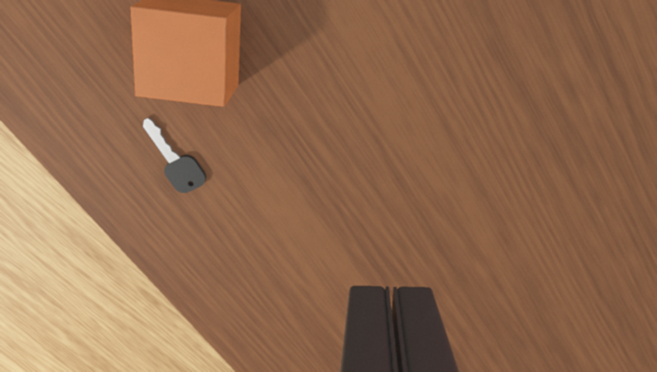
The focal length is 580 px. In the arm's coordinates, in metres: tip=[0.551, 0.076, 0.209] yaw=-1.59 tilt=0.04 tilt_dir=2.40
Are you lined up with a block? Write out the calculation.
Block: pixel (186, 49)
Where the gripper would land: (375, 41)
Error right in the image ≈ -0.101 m
Error up in the image ≈ 0.003 m
Image right, in the arm's axes = (cos(yaw), sin(yaw)) = (cos(-1.59), sin(-1.59)) = (-0.019, -1.000)
Image up, in the arm's axes = (-sin(yaw), cos(yaw)) = (1.000, -0.019)
Move = error right × image right + error up × image up = -0.101 × (-0.019, -1.000) + 0.003 × (1.000, -0.019) = (0.005, 0.101) m
Target = tip + move = (0.551, 0.076) + (0.005, 0.101) = (0.556, 0.177) m
Length of the move = √(0.005² + 0.101²) = 0.101 m
Lined up (within 0.02 m)? 0.101 ≥ 0.02, so no
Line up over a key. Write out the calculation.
Key: pixel (177, 163)
Where the gripper would land: (375, 41)
Error right in the image ≈ -0.126 m
Error up in the image ≈ -0.082 m
Image right, in the arm's axes = (cos(yaw), sin(yaw)) = (cos(-1.59), sin(-1.59)) = (-0.019, -1.000)
Image up, in the arm's axes = (-sin(yaw), cos(yaw)) = (1.000, -0.019)
Move = error right × image right + error up × image up = -0.126 × (-0.019, -1.000) + (-0.082) × (1.000, -0.019) = (-0.080, 0.128) m
Target = tip + move = (0.551, 0.076) + (-0.080, 0.128) = (0.471, 0.204) m
Length of the move = √((-0.080)² + 0.128²) = 0.151 m
Already lined up (within 0.02 m)? 0.151 ≥ 0.02, so no
